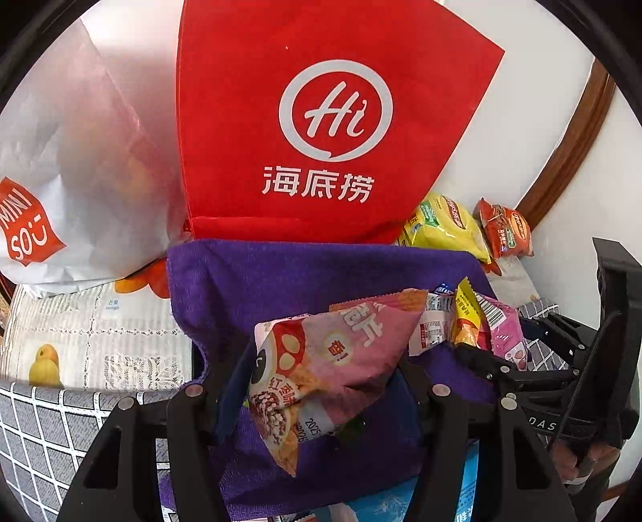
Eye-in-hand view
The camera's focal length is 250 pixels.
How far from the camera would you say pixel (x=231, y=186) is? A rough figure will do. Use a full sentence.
The photo places pixel (x=231, y=186) at a depth of 18 centimeters.
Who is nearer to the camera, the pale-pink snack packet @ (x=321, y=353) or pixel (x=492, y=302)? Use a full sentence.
Comparing the pale-pink snack packet @ (x=321, y=353) with pixel (x=492, y=302), the nearer to the camera is the pale-pink snack packet @ (x=321, y=353).
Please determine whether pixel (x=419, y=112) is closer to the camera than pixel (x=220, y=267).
Yep.
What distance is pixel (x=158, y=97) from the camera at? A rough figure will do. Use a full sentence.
Pixel (x=158, y=97) has a depth from the camera of 16 centimeters.
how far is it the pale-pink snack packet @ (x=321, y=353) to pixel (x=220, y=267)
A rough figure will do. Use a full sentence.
The distance separating the pale-pink snack packet @ (x=321, y=353) and pixel (x=220, y=267) is roughly 14 centimeters.
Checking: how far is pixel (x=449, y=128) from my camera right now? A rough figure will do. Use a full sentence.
The photo places pixel (x=449, y=128) at a depth of 16 centimeters.
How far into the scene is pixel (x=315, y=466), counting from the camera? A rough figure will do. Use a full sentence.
Measured from the camera, pixel (x=315, y=466) is 14 centimeters away.
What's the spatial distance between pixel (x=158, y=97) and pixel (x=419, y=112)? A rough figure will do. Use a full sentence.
distance from pixel (x=158, y=97) to pixel (x=419, y=112) is roughly 25 centimeters
